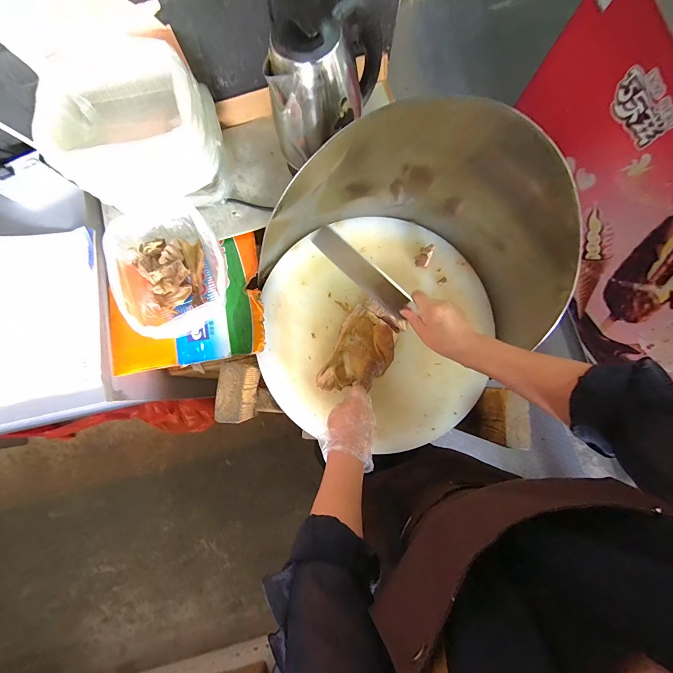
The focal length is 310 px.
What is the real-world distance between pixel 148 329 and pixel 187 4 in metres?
0.497

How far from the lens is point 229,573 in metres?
1.217

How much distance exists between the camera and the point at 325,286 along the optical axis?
2.130 ft

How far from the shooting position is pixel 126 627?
3.701 feet

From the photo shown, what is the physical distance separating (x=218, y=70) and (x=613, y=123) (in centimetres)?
123.0

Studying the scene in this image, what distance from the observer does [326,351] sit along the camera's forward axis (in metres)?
0.633

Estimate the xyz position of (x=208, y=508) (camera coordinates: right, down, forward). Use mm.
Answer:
(-513, 690, 1258)

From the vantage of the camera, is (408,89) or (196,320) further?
(408,89)

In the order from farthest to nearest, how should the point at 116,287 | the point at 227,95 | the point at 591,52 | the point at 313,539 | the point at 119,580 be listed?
1. the point at 119,580
2. the point at 591,52
3. the point at 227,95
4. the point at 116,287
5. the point at 313,539

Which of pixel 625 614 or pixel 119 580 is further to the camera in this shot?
pixel 119 580

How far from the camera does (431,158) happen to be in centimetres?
51.5

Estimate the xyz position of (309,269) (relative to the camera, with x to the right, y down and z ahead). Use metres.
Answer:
(-0.057, -0.138, 0.648)

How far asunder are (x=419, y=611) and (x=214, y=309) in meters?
0.527

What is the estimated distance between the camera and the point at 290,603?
0.302 m

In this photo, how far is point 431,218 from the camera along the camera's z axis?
655mm

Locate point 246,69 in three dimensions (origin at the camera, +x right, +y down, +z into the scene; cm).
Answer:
(-16.4, -48.8, 57.2)

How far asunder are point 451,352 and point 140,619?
4.950 feet

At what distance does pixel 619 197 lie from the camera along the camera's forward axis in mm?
1057

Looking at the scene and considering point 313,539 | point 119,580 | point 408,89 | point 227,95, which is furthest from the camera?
point 408,89

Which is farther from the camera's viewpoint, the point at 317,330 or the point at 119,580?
the point at 119,580

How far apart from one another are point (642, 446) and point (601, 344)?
1.231m

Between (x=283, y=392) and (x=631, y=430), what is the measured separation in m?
0.494

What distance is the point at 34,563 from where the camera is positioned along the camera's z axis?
3.991ft
